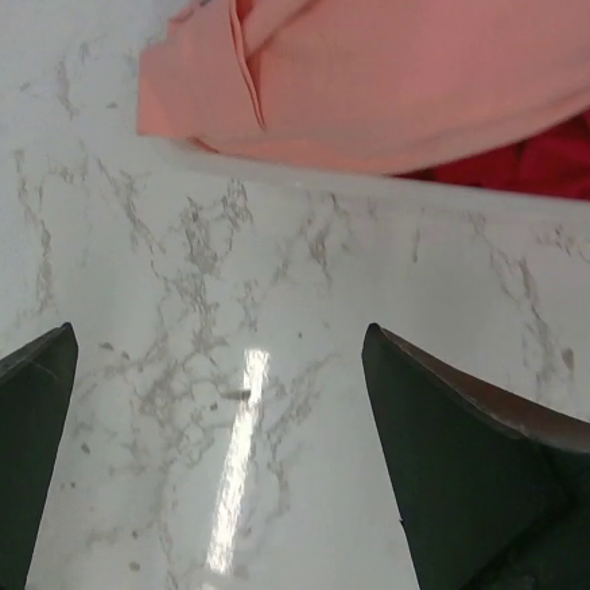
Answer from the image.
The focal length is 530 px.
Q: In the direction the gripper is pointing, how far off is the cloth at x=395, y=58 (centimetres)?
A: 15.5 cm.
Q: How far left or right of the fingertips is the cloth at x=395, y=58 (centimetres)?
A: Right: 8.4 cm.
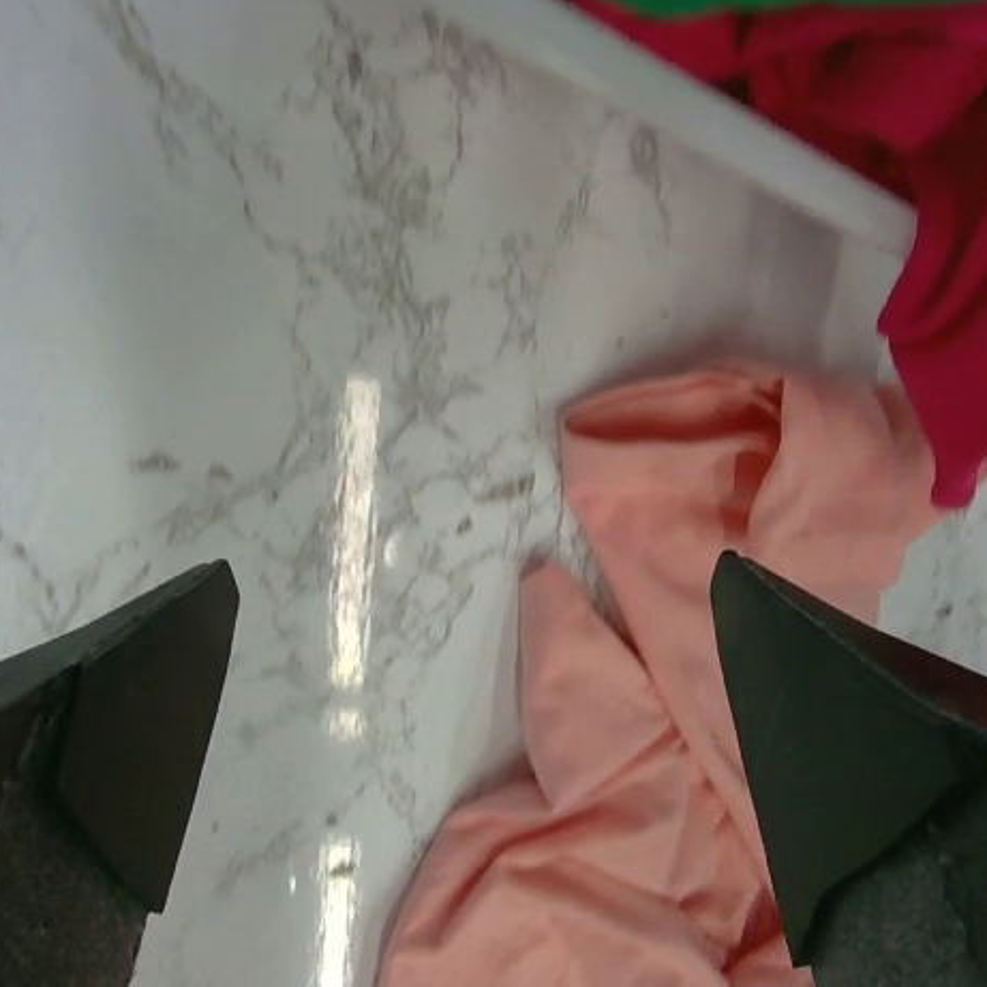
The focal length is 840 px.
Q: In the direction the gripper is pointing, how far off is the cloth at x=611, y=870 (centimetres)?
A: 1.9 cm.
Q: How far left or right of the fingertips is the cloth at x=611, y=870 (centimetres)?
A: Right: 6.0 cm.
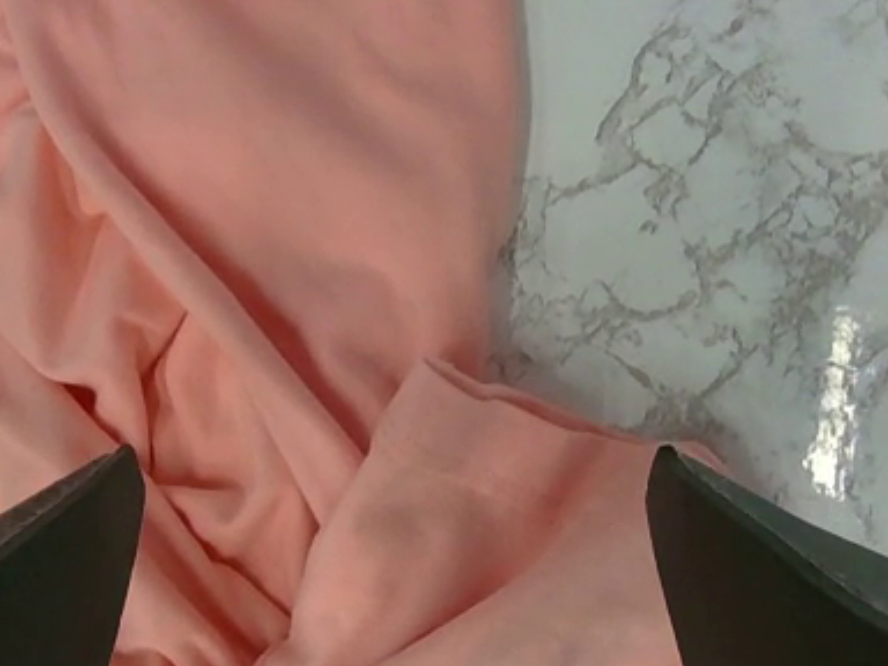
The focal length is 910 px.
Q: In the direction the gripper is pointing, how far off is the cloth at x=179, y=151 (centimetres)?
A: 12.0 cm.
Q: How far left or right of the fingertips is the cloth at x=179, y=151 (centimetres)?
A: Left: 5.8 cm.
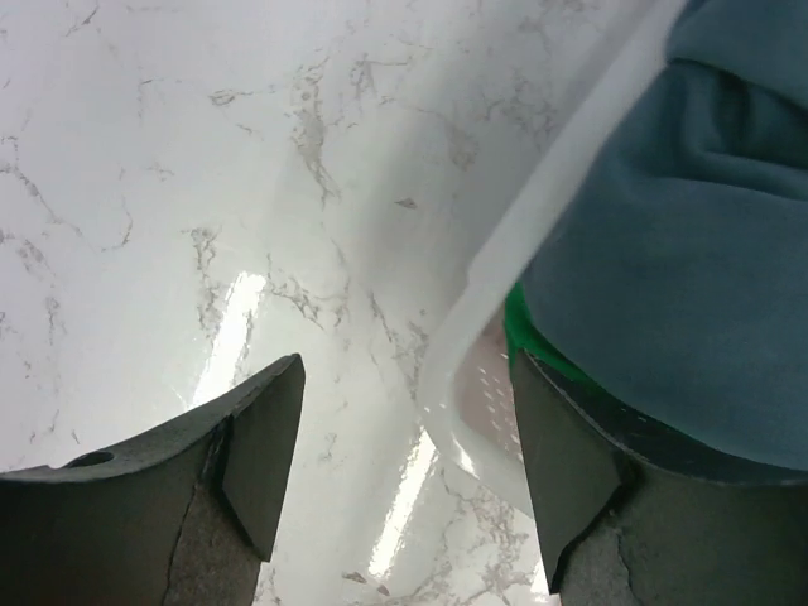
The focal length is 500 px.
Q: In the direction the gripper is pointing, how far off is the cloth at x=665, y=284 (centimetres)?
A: 2.0 cm.
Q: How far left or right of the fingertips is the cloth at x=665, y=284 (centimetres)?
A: Right: 8.0 cm.
